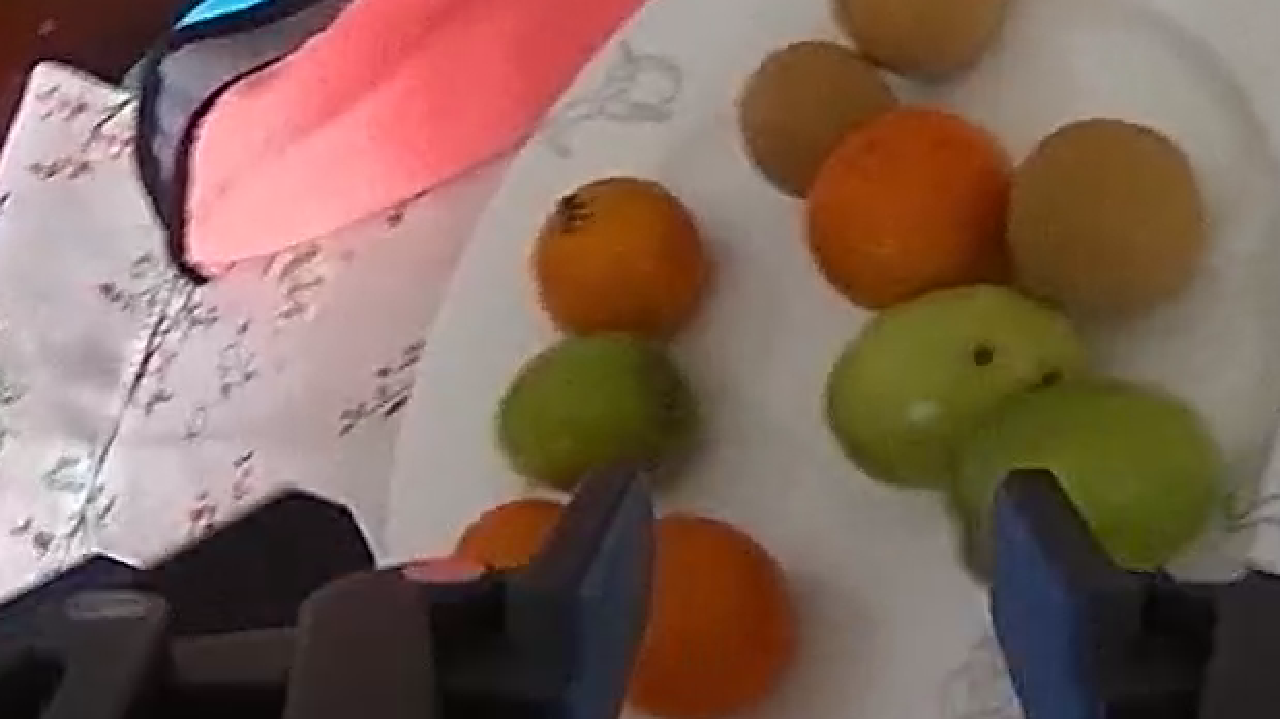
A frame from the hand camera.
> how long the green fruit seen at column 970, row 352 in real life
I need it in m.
0.03
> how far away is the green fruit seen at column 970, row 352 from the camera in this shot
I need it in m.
0.21
